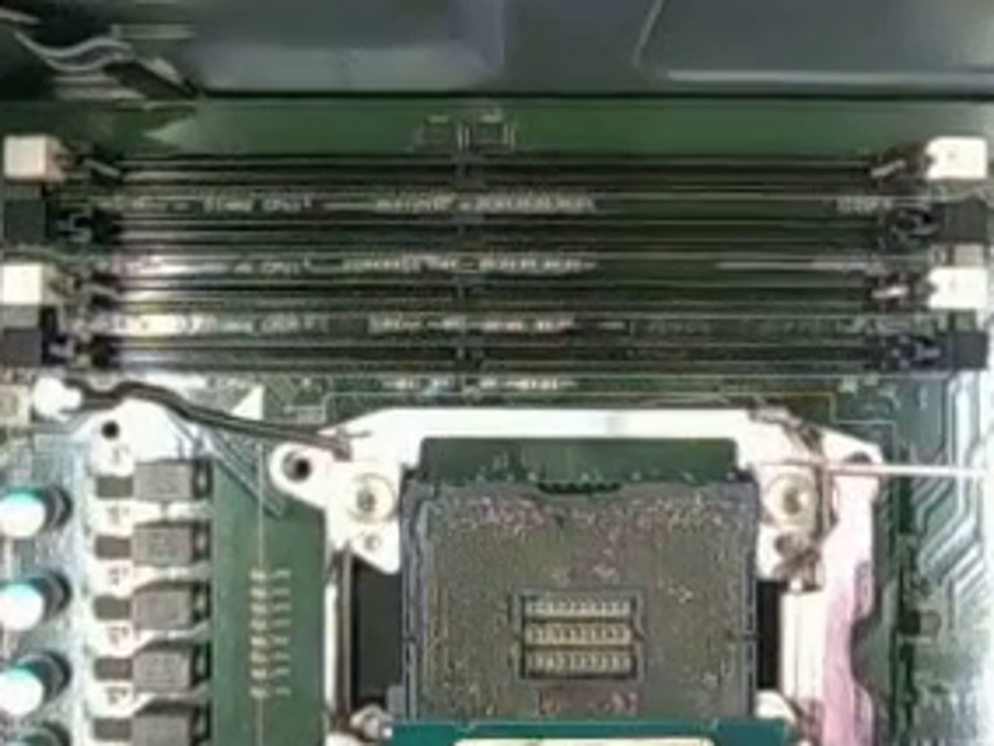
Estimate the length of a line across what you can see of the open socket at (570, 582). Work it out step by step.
True size ≈ 5.9 cm
Endpoints: (405, 580), (762, 585)
Size in the image = sqrt((762 - 405)^2 + (585 - 580)^2) = 357 px
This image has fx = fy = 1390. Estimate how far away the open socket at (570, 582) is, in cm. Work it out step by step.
Depth = focal length * true size / size in the image = 1390 * 5.9 / 357 = 23.0 cm
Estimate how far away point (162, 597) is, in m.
0.230
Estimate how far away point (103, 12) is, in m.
0.203
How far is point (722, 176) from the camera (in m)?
0.235
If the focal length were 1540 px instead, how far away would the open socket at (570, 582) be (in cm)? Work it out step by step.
Depth = focal length * true size / size in the image = 1540 * 5.9 / 357 = 25.5 cm
